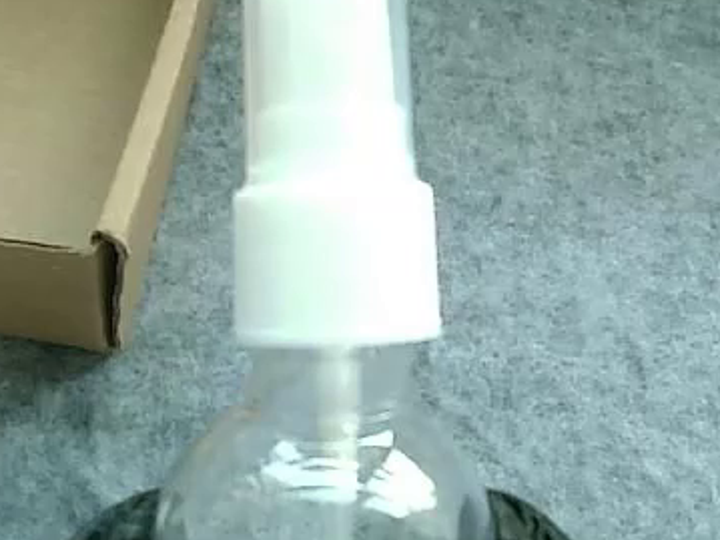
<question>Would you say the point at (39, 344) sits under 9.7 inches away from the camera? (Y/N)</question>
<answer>Y</answer>
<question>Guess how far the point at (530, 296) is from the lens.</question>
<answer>I'd say 225 millimeters.</answer>
